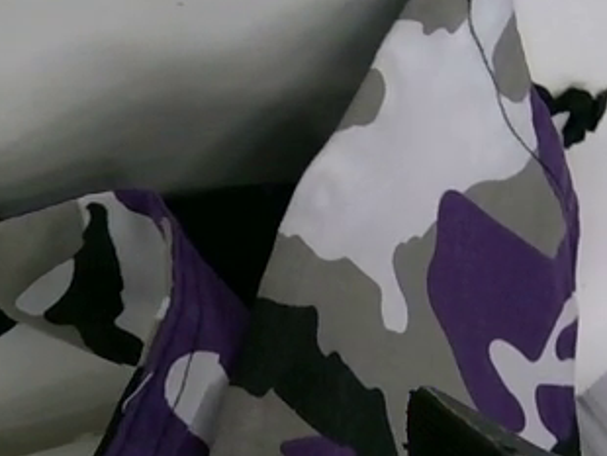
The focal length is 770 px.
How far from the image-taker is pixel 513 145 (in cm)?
25.2

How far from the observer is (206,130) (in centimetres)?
22.5

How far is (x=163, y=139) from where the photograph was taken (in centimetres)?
22.0

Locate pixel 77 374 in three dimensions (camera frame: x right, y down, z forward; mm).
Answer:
(-90, 58, 293)

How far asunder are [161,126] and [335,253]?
63 millimetres

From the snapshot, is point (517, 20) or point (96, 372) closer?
point (517, 20)

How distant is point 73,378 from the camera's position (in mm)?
294

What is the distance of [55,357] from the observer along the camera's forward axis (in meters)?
0.277

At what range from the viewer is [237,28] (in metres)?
0.202

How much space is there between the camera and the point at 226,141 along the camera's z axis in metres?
0.233

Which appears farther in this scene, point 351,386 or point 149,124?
point 149,124

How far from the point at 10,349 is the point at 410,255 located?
0.468 feet

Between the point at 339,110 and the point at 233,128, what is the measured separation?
38 mm

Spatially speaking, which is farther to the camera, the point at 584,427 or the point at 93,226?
the point at 584,427

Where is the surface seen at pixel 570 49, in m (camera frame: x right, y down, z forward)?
(0.092, -0.062, 0.289)

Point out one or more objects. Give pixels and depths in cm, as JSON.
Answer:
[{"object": "trousers", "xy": [345, 392], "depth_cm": 18.8}]

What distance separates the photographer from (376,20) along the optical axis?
0.227 meters

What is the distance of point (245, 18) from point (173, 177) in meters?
0.056
